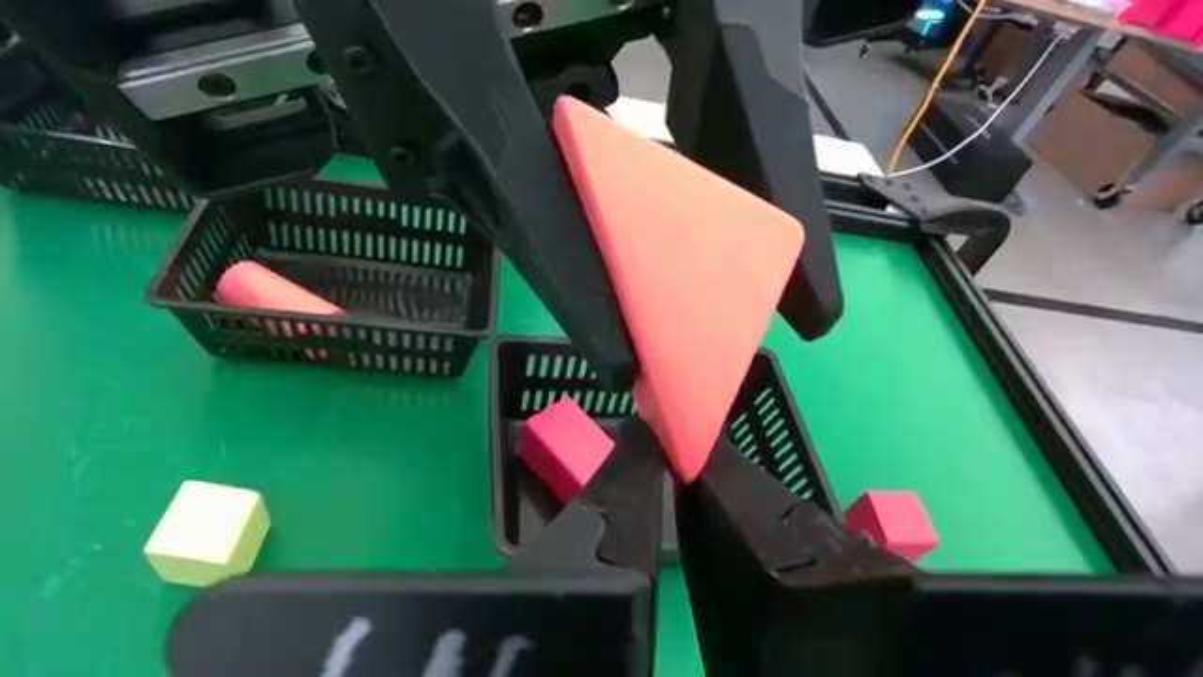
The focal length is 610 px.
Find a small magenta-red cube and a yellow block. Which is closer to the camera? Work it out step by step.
Small magenta-red cube: pixel (566, 444), depth ≈ 28.0 cm
Yellow block: pixel (211, 533), depth ≈ 22.0 cm
Comparison: 22.0 < 28.0
Answer: yellow block
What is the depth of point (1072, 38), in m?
2.335
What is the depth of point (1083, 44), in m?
2.308
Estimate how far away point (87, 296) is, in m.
0.306
